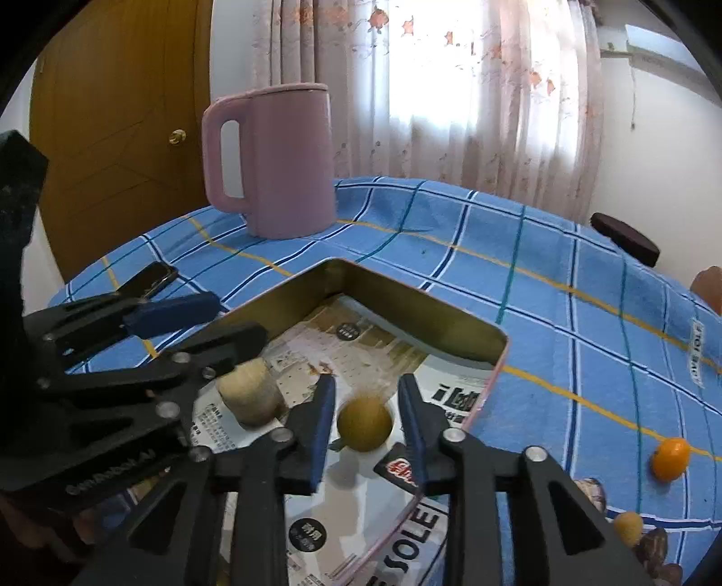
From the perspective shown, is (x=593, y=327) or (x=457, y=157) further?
(x=457, y=157)

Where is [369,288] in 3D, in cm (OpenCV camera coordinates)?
(0.4, -1.7, 21.4)

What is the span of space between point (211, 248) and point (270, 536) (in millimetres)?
384

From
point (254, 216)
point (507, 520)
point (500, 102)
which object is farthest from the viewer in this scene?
point (500, 102)

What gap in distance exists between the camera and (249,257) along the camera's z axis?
31.3 cm

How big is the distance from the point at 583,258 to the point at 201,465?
1.260 ft

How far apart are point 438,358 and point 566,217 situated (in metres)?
2.14

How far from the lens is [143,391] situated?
66 mm

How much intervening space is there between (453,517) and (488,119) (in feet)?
4.69

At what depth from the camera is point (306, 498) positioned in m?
0.12

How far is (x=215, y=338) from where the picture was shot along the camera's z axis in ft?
0.34

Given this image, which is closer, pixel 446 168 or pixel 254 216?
pixel 254 216

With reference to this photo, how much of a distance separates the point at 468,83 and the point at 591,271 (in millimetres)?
1181

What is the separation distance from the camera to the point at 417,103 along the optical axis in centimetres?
89.1

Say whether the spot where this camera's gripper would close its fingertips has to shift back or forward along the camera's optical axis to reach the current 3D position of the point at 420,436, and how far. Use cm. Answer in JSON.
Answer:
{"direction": "back", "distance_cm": 4.9}

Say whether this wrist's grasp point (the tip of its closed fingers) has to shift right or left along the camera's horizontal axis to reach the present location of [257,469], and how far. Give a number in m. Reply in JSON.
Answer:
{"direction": "left", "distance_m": 0.030}

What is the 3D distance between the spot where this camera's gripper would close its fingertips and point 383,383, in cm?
5.1

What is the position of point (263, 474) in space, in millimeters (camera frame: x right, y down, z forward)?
(-27, 43, 60)

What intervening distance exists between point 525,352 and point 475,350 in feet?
0.20

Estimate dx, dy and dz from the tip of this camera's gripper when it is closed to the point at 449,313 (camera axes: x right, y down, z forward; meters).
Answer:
(0.053, -0.035, 0.043)

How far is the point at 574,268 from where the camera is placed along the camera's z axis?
259 millimetres

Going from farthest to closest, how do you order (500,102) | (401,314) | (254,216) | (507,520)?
(500,102) → (254,216) → (401,314) → (507,520)

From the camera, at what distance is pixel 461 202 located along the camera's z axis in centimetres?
33.9

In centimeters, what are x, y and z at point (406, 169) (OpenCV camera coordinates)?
(17.7, -59.2, 105.0)

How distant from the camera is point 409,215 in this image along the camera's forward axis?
36.5cm

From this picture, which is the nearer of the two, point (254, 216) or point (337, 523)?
point (337, 523)

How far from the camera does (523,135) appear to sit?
3.576 ft
